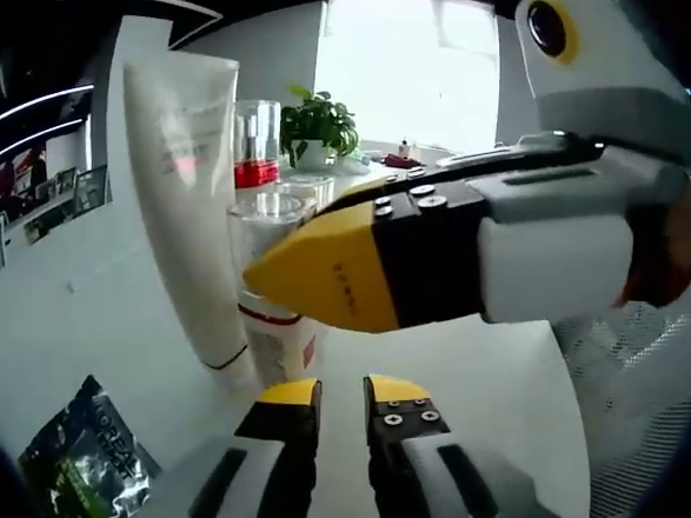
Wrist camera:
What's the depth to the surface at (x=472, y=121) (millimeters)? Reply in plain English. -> Measured from the camera, the surface at (x=472, y=121) is 1848 millimeters away.
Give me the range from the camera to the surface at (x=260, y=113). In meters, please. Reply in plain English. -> The distance between the lens and the surface at (x=260, y=113) is 0.118 meters.
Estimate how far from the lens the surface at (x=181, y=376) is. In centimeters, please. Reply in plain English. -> From the viewpoint of this photo, the surface at (x=181, y=376) is 13.4 centimeters away.
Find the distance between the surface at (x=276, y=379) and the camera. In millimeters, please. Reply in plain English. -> Relative to the camera, the surface at (x=276, y=379) sits at a depth of 109 millimeters.
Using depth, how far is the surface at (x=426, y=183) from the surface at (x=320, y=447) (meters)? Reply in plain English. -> The surface at (x=426, y=183) and the surface at (x=320, y=447) sit about 0.141 meters from each other.
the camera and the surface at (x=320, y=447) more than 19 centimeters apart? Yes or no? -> No.
